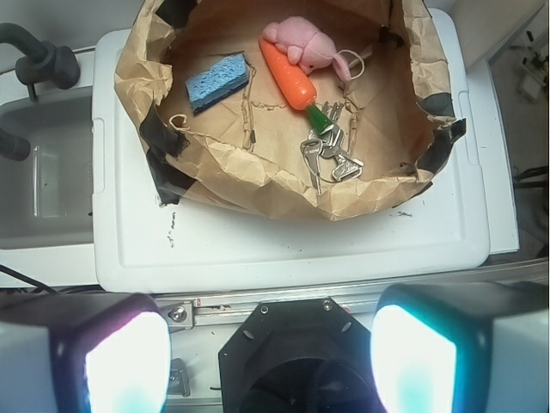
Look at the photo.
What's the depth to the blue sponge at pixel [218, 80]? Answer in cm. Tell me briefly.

In camera coordinates, the blue sponge at pixel [218, 80] has a depth of 28.7 cm.

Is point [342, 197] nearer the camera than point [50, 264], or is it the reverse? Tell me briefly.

The nearer to the camera, of point [342, 197] and point [50, 264], is point [342, 197].

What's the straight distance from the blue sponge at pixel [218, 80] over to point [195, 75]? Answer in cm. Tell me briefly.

From the blue sponge at pixel [218, 80] to point [195, 75] it is 3.7 cm.

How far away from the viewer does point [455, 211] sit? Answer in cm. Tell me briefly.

From the lens, point [455, 211] is about 29.2 cm away.

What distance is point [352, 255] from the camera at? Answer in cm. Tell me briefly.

Point [352, 255] appears at a camera distance of 28.9 cm.

